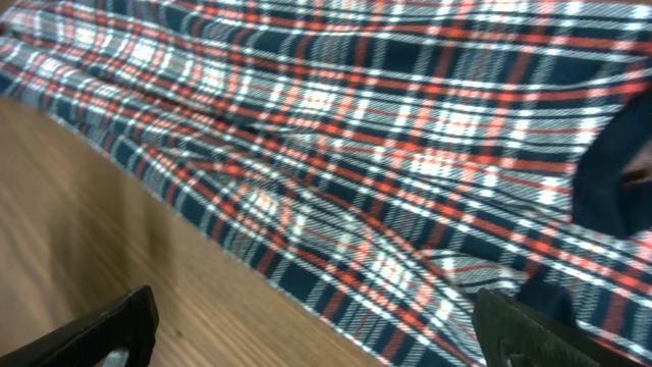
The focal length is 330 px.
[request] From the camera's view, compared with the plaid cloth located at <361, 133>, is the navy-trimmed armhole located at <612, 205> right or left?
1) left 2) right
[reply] 2
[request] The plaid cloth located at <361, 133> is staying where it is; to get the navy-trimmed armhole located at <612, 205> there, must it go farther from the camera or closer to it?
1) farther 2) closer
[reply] 1
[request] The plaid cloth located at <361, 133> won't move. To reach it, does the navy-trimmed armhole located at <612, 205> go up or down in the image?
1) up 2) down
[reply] 1
